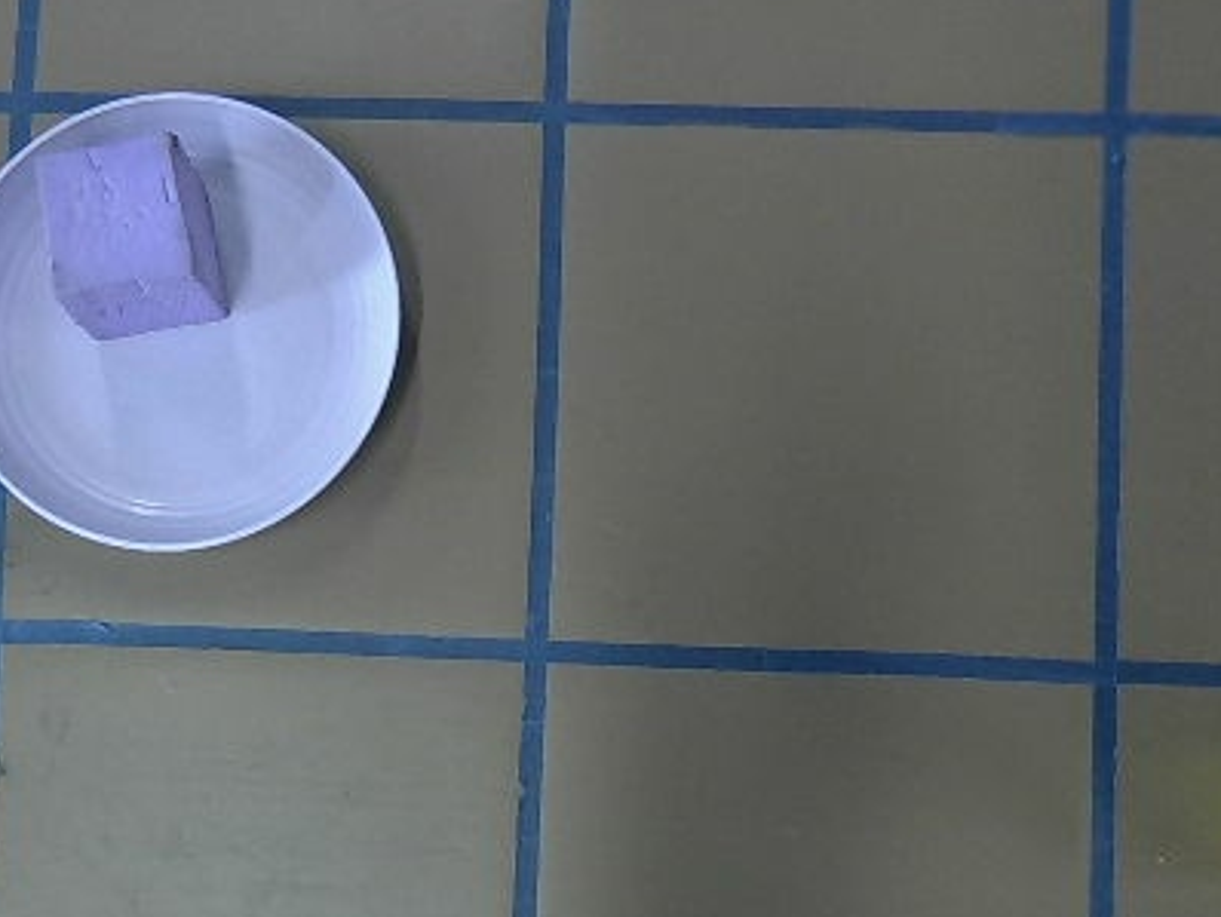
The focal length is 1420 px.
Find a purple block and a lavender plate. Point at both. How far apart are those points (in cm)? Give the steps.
Purple block: at (124, 234), depth: about 57.0 cm
Lavender plate: at (274, 461), depth: about 61.6 cm
Gap across the image: about 10.3 cm
Depth gap = 61.6 - 57.0 = 4.6 cm
Straight-line distance = sqrt(gap across the image^2 + depth gap^2) = sqrt(10.3^2 + 4.6^2) = 11.3 cm
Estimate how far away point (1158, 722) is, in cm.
59.6
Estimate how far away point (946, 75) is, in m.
0.622
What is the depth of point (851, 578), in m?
0.608
